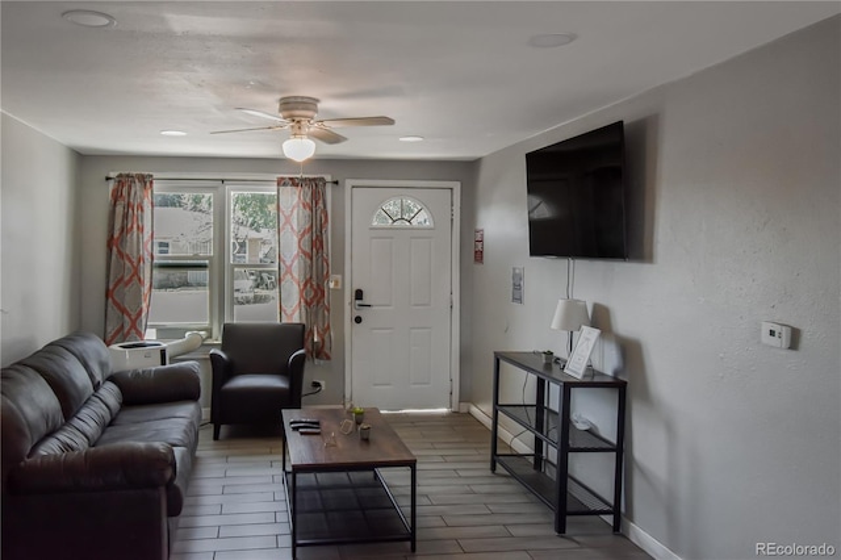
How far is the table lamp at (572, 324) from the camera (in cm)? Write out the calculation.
Endpoints: (583, 300), (567, 353)
Actual size ≈ 33.0 cm
Size in the image = √((583 - 567)² + (353 - 300)²) = 55 px
Focal length ≈ 690 px
Distance = focal length · actual size / size in the image = 690 · 33.0 / 55 = 414.0 cm
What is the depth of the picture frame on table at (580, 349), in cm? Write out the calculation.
Endpoints: (592, 326), (572, 376)
Actual size ≈ 30.6 cm
Size in the image = √((592 - 572)² + (376 - 326)²) = 54 px
Distance = focal length · actual size / size in the image = 690 · 30.6 / 54 = 391.0 cm
